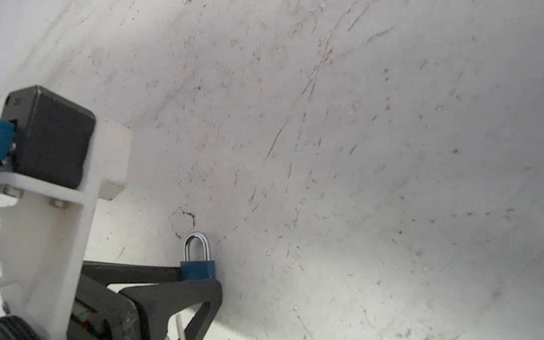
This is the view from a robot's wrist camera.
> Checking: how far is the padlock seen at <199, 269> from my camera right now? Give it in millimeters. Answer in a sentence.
The depth is 204 mm.
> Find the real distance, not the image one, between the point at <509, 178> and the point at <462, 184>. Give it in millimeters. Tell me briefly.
Estimated: 14 mm.
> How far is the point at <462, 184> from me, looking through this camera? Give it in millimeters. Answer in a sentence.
That's 162 mm.
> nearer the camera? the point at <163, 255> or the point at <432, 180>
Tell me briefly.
the point at <432, 180>
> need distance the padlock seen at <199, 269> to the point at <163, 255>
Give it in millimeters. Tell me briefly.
About 44 mm, straight-line.
